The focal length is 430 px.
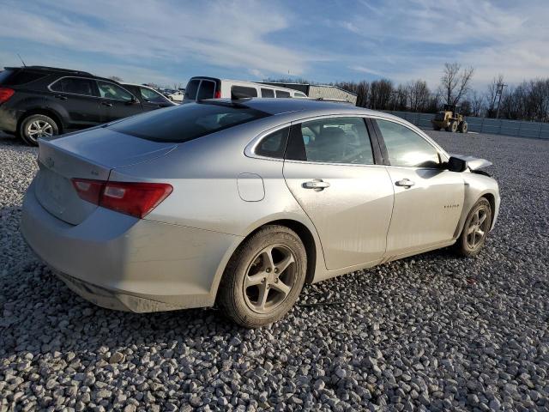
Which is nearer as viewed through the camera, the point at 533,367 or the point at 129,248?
the point at 129,248

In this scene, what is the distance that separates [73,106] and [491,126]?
45927 millimetres

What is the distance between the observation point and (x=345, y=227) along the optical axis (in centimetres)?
318

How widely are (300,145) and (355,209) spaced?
63 cm

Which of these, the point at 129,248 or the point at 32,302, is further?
the point at 32,302

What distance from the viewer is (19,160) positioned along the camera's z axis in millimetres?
7516

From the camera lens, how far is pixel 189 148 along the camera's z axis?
2.62 m

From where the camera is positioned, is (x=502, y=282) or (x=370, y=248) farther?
(x=502, y=282)

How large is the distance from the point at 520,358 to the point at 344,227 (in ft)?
4.72

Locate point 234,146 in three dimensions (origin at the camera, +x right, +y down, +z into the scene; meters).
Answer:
(-0.25, -0.37, 2.71)

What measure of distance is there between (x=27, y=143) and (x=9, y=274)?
643 cm

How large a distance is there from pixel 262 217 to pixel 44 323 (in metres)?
1.57

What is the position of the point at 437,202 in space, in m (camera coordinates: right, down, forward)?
(1.48, -0.03, 3.93)

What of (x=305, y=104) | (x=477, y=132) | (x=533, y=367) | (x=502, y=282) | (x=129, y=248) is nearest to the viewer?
(x=129, y=248)

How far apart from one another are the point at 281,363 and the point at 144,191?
1296mm

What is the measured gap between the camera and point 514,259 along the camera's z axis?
480cm

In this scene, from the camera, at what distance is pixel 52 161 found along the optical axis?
2.75 metres

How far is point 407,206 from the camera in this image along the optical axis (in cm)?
362

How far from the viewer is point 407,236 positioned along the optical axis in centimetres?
373

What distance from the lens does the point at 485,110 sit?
71.6 meters

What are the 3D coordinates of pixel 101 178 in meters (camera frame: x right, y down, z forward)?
(-0.94, -0.15, 2.36)

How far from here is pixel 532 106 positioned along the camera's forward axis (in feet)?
228

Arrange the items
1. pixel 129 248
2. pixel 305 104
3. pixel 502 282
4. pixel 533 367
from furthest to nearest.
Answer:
pixel 502 282 > pixel 305 104 > pixel 533 367 > pixel 129 248
